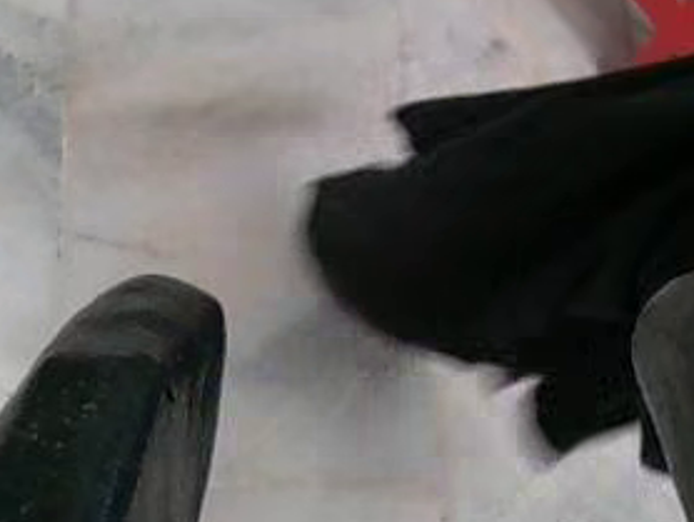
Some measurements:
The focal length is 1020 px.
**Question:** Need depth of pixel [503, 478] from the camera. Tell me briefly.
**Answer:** Approximately 86.9 cm.

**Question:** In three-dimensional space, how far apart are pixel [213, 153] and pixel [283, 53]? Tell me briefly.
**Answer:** Straight line: 13.6 cm.

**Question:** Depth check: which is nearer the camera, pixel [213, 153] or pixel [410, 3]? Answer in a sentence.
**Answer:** Pretty sure it's pixel [213, 153].

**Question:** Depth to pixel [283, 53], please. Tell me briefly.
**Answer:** 94.6 cm or so.

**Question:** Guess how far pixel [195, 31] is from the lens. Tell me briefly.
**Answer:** About 90.5 cm from the camera.

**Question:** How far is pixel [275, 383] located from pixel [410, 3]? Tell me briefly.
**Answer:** Estimated: 44.7 cm.

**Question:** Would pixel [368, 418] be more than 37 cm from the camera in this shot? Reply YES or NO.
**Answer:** YES.

